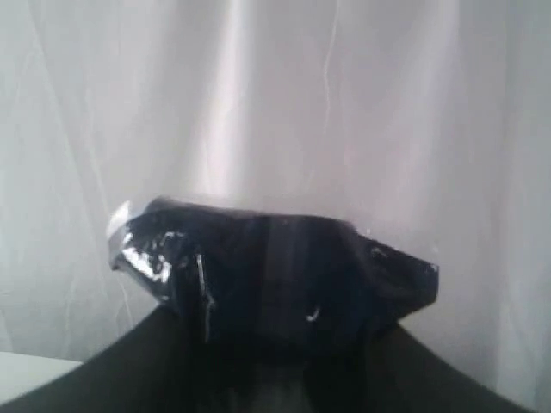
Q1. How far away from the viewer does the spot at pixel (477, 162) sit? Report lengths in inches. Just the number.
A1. 22.1

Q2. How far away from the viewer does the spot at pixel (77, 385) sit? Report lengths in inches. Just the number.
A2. 2.6

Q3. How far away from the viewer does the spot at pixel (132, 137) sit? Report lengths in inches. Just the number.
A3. 24.9

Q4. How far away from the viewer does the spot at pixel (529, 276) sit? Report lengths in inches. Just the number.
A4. 23.8

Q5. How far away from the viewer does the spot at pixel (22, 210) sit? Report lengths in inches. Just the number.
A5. 28.1

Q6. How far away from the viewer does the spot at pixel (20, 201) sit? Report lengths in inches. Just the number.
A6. 27.9

